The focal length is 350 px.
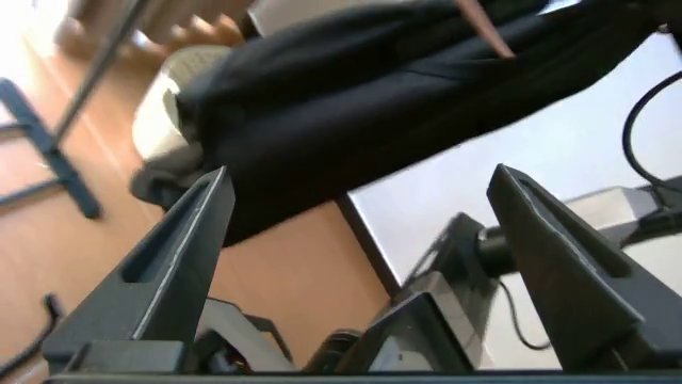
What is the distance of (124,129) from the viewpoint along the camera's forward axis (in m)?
1.070

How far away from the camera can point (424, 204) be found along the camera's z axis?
1491mm

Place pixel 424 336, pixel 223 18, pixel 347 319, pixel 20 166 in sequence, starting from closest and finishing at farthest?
pixel 424 336, pixel 20 166, pixel 223 18, pixel 347 319

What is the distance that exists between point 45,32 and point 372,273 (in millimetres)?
1511

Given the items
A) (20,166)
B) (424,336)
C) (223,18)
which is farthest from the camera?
(223,18)

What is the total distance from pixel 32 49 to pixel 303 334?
1.221 metres

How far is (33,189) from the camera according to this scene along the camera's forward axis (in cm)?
85.0

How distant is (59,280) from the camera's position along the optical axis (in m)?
0.838

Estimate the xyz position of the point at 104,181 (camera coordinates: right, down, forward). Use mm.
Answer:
(-663, -27, 978)

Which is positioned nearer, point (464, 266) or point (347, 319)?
point (464, 266)

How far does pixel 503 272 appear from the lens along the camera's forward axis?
576 mm

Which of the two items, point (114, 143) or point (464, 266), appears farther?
point (114, 143)

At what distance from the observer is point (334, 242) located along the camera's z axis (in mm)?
1604

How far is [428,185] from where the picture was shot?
144.8 centimetres

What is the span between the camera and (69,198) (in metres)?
0.899

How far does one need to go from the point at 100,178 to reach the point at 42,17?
1.462 feet

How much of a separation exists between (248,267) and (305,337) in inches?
13.87

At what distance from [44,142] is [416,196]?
1256 millimetres

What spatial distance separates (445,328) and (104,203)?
0.949 metres

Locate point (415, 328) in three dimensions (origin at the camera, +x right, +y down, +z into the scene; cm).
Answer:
(9.9, 17.7, 44.8)

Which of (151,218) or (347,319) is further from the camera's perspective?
(347,319)

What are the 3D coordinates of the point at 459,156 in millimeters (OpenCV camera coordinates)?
(467, -136, 1339)

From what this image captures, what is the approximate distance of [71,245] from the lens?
0.876 meters
